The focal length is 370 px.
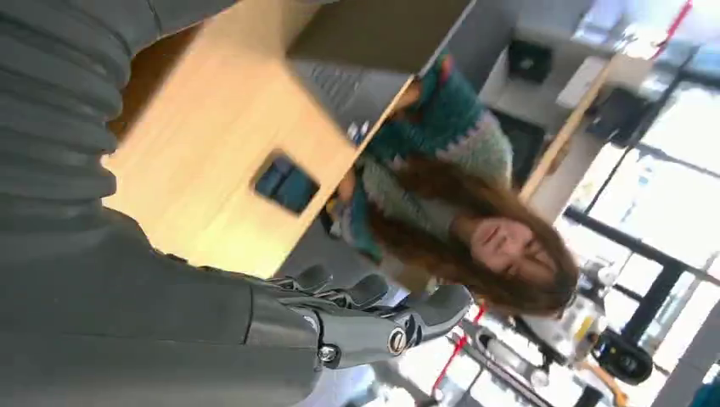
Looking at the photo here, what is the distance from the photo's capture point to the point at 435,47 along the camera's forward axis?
300 millimetres

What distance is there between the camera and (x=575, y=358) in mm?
1576

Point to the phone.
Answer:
[285, 181]

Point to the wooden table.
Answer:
[204,144]
